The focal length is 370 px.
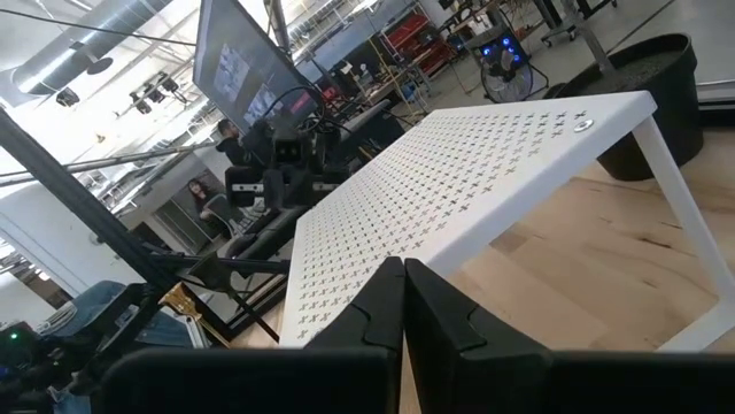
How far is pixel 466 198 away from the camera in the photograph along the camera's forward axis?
0.683 ft

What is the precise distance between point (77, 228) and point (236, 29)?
3.59 m

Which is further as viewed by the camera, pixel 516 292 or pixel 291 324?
pixel 516 292

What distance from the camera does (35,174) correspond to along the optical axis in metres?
0.68

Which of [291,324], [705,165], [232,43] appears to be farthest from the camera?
[232,43]

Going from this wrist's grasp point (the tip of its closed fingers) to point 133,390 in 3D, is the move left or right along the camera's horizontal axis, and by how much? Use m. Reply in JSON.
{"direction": "left", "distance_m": 0.032}

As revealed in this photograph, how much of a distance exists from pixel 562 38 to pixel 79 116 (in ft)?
18.13

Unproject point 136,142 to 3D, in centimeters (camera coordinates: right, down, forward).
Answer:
(-256.5, -73.5, 405.7)

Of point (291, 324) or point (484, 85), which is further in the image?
point (484, 85)

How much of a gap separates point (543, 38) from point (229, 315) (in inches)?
206.16

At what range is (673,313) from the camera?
24.4 cm

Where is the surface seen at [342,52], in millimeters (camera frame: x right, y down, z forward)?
(-295, -1683, 4002)

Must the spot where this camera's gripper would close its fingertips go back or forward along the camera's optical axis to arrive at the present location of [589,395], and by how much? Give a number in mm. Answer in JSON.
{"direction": "back", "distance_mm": 73}

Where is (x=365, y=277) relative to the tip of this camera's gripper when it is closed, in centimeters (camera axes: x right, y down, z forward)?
(-1.3, 1.9, 9.9)

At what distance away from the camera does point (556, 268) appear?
0.35 meters

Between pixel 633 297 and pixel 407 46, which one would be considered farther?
pixel 407 46

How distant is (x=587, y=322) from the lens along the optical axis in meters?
0.28

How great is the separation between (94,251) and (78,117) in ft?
4.58

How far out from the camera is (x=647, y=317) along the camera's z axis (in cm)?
25.3

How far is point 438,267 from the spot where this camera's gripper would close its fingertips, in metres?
0.07

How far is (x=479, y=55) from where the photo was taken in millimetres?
3936

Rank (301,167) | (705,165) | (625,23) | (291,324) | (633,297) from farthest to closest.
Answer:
(625,23)
(301,167)
(705,165)
(633,297)
(291,324)

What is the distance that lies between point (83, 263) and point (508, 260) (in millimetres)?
4261

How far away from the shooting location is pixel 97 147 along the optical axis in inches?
153.83

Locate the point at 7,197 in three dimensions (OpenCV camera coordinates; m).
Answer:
(-3.212, -0.106, 3.275)

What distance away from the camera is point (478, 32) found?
3.88m

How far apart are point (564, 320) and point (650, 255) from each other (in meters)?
0.08
